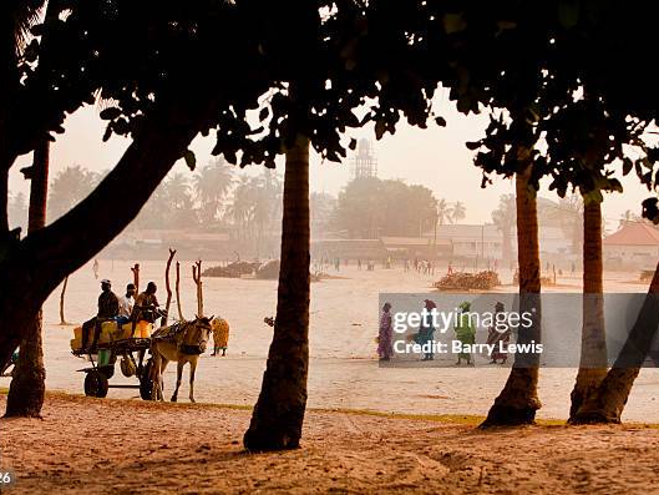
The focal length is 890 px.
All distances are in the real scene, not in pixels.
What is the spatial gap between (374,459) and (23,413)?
6.34m

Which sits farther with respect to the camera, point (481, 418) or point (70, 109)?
point (481, 418)

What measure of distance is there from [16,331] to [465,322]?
1942 cm

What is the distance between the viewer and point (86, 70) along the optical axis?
7834 mm

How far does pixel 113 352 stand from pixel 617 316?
1227 inches

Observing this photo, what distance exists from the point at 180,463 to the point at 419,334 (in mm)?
18387

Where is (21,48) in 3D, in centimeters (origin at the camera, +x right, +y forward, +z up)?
(-493, 1414, 319)

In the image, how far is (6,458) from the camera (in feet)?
31.8

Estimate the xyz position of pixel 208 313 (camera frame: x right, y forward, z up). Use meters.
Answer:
(-6.01, 44.10, -3.28)

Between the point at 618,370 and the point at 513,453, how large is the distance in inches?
120

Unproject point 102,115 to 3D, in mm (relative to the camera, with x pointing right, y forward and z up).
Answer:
(-2118, 8268, 1234)

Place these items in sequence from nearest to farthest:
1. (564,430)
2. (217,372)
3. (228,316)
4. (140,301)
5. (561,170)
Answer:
(561,170) < (564,430) < (140,301) < (217,372) < (228,316)

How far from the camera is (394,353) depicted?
27065 millimetres

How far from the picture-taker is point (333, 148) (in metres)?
7.15

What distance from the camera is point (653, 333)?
39.4ft

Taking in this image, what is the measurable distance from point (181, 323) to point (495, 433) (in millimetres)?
6452

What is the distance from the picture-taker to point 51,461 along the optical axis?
9.56 m

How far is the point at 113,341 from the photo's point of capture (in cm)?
1570

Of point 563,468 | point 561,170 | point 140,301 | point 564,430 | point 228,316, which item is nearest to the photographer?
point 561,170

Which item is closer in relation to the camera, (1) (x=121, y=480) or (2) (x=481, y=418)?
(1) (x=121, y=480)

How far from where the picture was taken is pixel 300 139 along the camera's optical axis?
7.66 m

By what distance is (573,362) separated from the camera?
28.6 m

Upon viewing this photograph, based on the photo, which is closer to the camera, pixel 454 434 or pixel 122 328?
pixel 454 434
